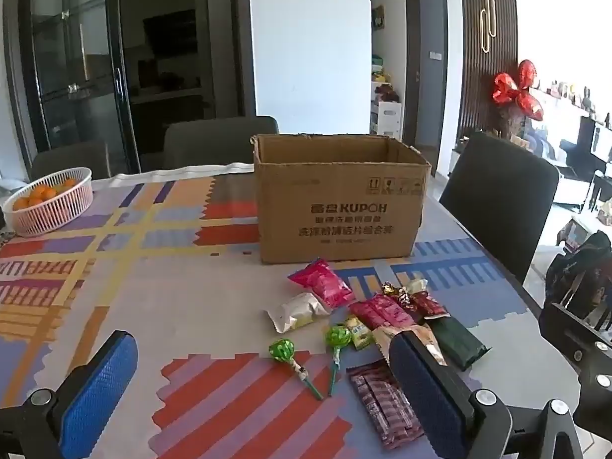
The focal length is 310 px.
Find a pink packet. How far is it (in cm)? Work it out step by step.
Pixel: (317, 277)
Endpoints: (305, 267), (340, 306)
Apparent size = sqrt((340 - 305)^2 + (306 - 267)^2) = 52 px
Physical size: about 6.4 cm
Distance from the camera = focal length * physical size / apparent size = 310 * 6.4 / 52 = 38.2 cm
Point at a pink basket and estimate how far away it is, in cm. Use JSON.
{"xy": [41, 219], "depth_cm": 53.7}
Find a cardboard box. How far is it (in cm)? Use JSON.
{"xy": [334, 196], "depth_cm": 37.0}
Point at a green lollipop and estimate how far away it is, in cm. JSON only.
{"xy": [339, 337], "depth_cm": 29.3}
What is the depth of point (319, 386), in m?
0.269
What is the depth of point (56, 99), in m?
1.436
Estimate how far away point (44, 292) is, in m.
0.395
